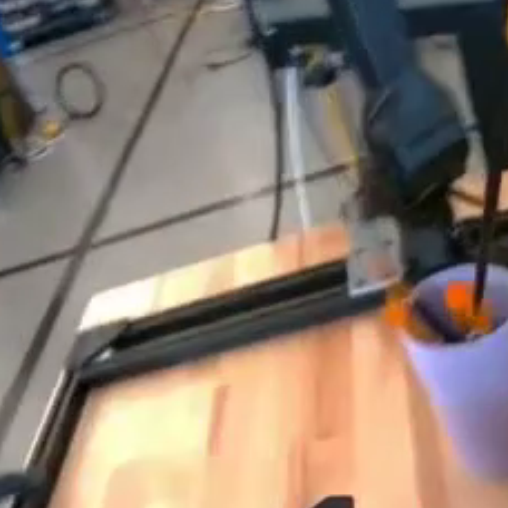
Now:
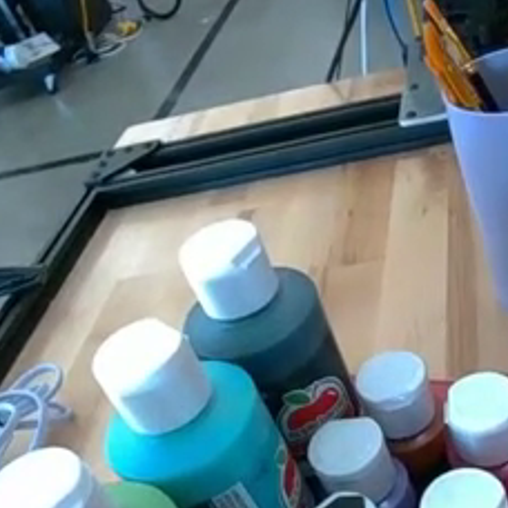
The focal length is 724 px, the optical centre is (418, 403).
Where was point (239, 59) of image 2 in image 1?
[169, 156]
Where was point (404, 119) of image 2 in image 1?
[353, 287]
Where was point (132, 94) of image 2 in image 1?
[65, 195]
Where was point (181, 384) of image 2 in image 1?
out of view
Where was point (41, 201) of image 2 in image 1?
out of view
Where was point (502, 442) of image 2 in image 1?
out of view
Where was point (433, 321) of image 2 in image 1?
[407, 494]
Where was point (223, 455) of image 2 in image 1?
out of view
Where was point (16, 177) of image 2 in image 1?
out of view
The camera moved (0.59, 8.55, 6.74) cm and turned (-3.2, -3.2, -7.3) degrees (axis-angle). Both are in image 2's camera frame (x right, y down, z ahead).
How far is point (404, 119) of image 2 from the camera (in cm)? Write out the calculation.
In image 1: (353, 287)
Lens distortion: small
Without the rotation = (353, 287) rotated by (3.2, 3.2, 7.3) degrees = (411, 241)
Shift in y = 241 − 119 = 122 px
Pixels from centre = 241 − 403 = -162 px
Depth = (focal length × move down − pixels from centre × move ahead) / shift = (724 × 8.55 − (-162) × 6.74) / 122 = (6190.2 − (-1091.88)) / 122 = 7282.08 / 122 = 59.7 cm
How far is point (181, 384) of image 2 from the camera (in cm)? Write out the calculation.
In image 1: out of view, so can't triangulate
Depth by eye ≈ 20.5 cm
